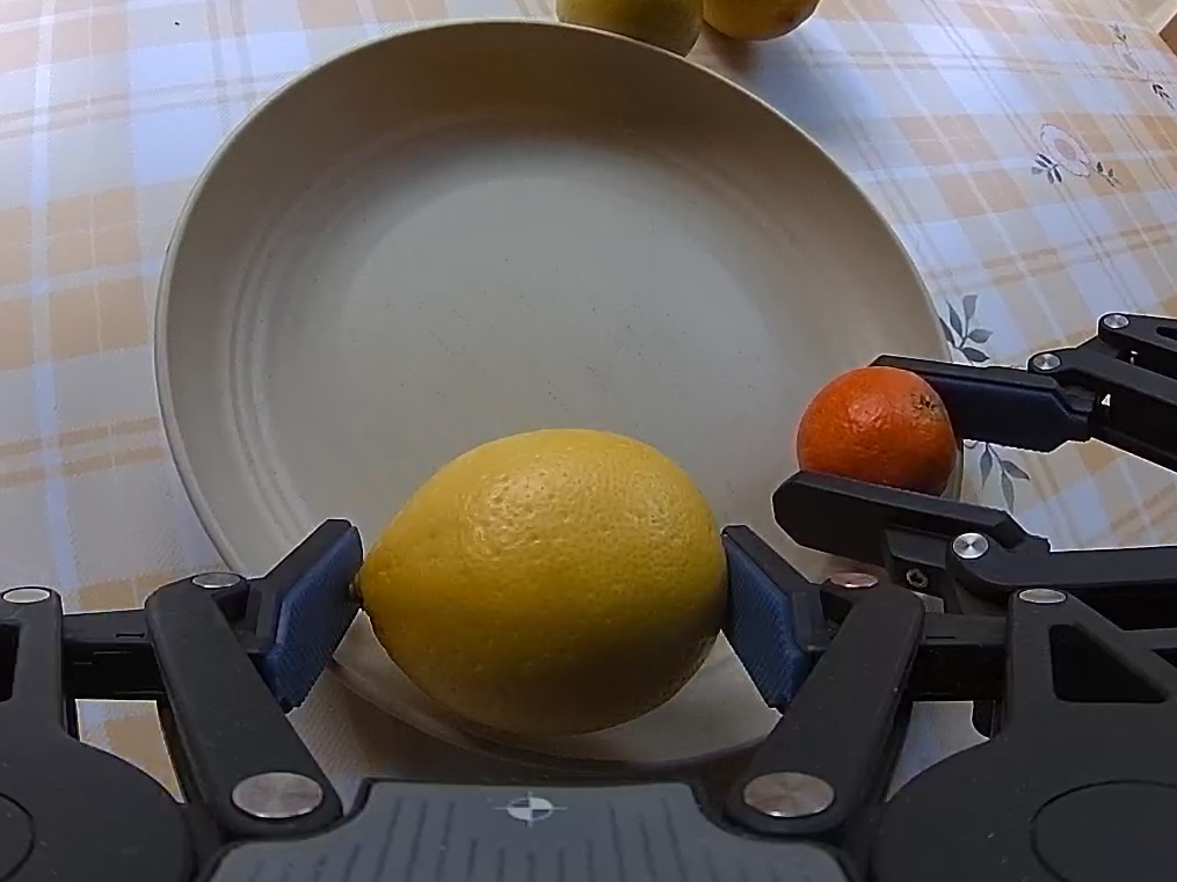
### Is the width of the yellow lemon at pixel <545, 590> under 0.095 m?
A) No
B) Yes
B

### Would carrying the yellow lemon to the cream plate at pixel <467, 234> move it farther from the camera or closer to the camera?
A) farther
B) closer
A

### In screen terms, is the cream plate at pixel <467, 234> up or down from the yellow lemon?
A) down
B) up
B

